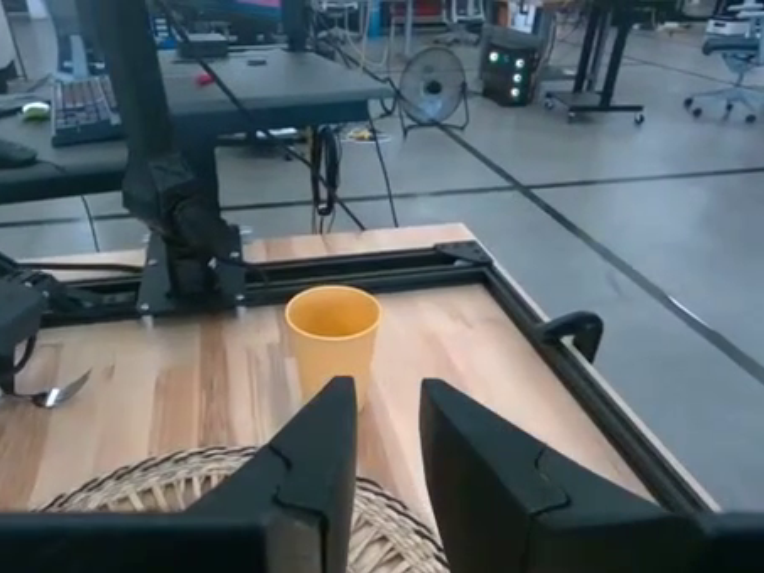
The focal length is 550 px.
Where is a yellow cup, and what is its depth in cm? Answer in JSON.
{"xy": [333, 312], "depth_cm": 49.4}
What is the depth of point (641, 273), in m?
2.458
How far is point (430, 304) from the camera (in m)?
0.668
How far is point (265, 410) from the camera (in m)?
0.515
